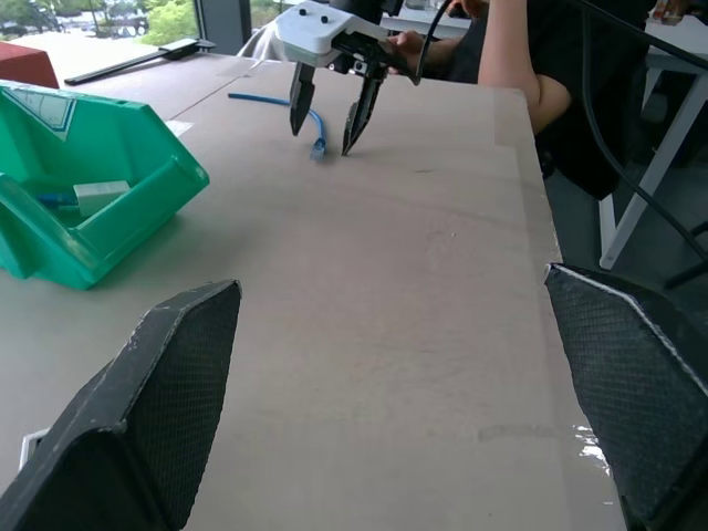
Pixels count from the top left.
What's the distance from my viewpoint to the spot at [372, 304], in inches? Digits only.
10.3
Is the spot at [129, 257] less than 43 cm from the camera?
yes
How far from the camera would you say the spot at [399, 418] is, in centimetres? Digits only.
20.2
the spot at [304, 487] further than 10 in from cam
no
